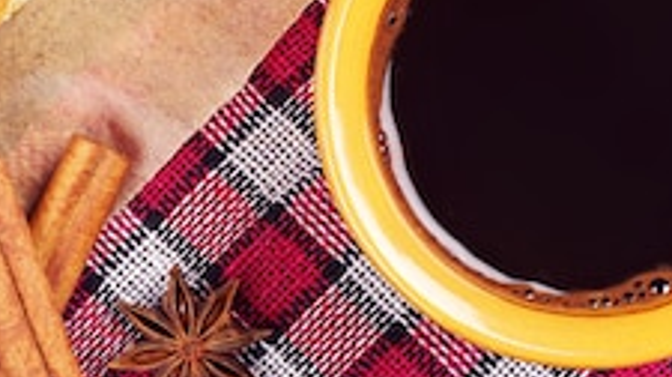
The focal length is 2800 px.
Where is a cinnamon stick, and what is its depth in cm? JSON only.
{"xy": [43, 375], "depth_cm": 50.5}
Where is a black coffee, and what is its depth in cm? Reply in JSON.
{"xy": [589, 91], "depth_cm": 47.1}
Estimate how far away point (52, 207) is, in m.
0.505
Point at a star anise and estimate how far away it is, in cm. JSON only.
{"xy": [189, 345], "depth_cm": 50.4}
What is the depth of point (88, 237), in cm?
50.6
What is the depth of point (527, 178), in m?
0.472
